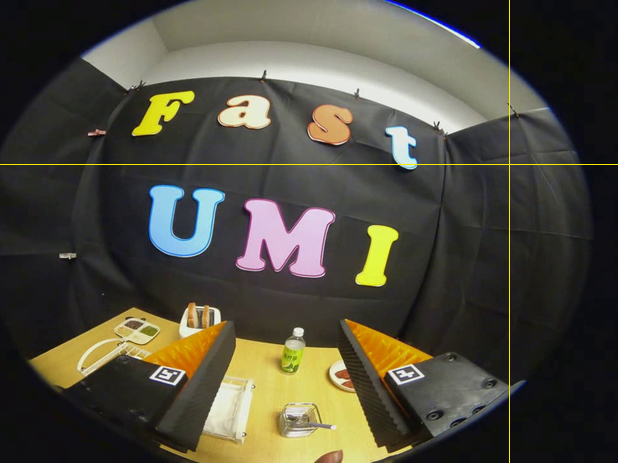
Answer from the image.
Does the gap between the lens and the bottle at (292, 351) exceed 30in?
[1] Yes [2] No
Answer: [2] No
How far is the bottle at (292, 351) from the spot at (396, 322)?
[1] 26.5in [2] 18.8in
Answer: [1] 26.5in
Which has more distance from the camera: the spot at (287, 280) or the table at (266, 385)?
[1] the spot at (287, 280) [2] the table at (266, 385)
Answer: [1] the spot at (287, 280)
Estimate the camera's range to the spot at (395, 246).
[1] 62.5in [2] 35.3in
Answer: [2] 35.3in
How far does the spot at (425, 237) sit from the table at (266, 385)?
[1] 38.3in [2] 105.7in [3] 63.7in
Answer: [1] 38.3in
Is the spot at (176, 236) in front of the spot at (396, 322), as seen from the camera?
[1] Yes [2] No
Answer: [1] Yes
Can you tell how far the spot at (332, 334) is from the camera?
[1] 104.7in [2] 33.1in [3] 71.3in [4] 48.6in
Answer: [2] 33.1in
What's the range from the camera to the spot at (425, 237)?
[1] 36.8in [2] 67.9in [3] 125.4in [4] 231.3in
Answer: [1] 36.8in
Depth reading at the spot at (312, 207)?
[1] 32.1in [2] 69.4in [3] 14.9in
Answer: [1] 32.1in
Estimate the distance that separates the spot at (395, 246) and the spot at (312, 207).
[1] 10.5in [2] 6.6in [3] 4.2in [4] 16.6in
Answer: [4] 16.6in
